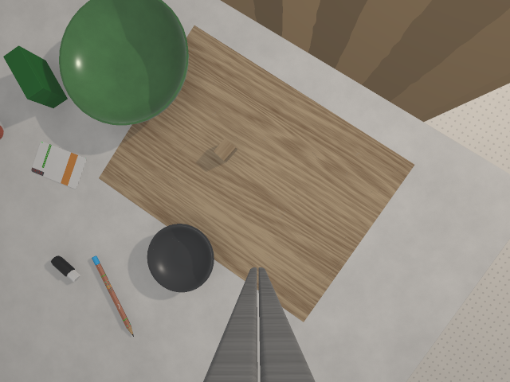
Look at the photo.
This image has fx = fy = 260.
### Tell me how far the end effector's fingertips are from the plug.
[A] 85.8 cm
[B] 44.4 cm
[C] 321.3 cm
[D] 166.1 cm
[B] 44.4 cm

### Is the separation between the bowl at column 180, row 258 and the tool tip below 80 cm?
[A] Yes
[B] No
[A] Yes

### How far to the left or right of where the gripper is pointing is the bowl at column 123, row 60?
[A] right 21.1 cm
[B] left 21.1 cm
[B] left 21.1 cm

### what sideways move puts the gripper in line with the pencil?
[A] left 23.1 cm
[B] right 23.1 cm
[A] left 23.1 cm

### fingertips—the block at column 225, row 150 distance?
[A] 41.6 cm
[B] 29.6 cm
[C] 81.7 cm
[D] 58.3 cm
[B] 29.6 cm

### Which is nearer to the fingers' tips: the surface at column 323, row 79 or the surface at column 260, row 166?
[A] the surface at column 323, row 79
[B] the surface at column 260, row 166
[B] the surface at column 260, row 166

### Give the along-axis distance from the fingertip plane to the pencil.
[A] 25.6 cm
[B] 11.8 cm
[C] 17.4 cm
[D] 37.7 cm
[A] 25.6 cm

### side-to-side offset of the surface at column 382, row 341 from fingertips
[A] left 18.9 cm
[B] right 18.9 cm
[B] right 18.9 cm

